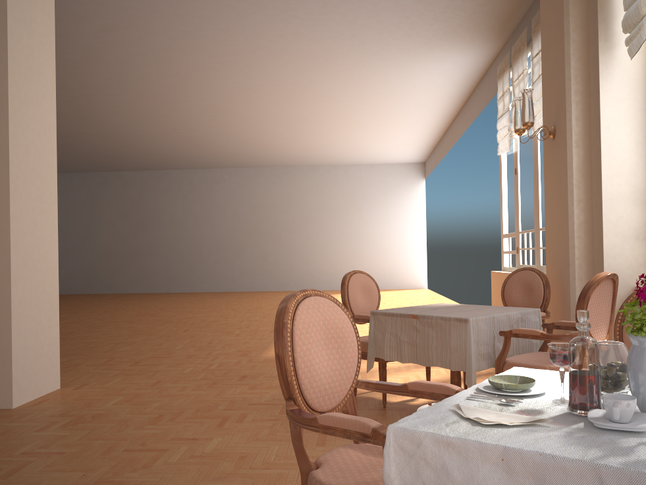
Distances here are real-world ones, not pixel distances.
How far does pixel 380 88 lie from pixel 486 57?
2.11 metres

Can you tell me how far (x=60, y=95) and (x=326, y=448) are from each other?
941 centimetres

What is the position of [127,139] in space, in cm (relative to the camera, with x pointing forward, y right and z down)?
(1421, -475, -250)

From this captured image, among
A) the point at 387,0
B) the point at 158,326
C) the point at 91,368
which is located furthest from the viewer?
the point at 158,326

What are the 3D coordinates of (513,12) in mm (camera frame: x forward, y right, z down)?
(7241, 2341, -2823)

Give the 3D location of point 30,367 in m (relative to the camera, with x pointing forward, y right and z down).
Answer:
(4.37, -2.20, 0.94)

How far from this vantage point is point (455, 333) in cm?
333

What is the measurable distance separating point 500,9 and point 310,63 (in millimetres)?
2974

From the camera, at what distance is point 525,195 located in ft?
23.1

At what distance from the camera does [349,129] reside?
1359 cm

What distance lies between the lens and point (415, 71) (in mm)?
9441

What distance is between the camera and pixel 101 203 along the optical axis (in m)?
19.2

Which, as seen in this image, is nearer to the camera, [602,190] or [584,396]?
[584,396]

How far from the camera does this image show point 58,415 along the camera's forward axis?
155 inches

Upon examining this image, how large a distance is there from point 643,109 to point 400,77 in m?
6.13

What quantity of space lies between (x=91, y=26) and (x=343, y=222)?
1199cm

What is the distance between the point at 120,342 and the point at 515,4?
6373 mm

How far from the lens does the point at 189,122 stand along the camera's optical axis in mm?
12581

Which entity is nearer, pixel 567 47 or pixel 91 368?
pixel 567 47

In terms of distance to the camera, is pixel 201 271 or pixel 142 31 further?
pixel 201 271

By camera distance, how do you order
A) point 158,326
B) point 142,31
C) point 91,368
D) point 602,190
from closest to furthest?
1. point 602,190
2. point 91,368
3. point 142,31
4. point 158,326

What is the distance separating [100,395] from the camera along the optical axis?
4.49m

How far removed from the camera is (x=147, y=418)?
3.80m
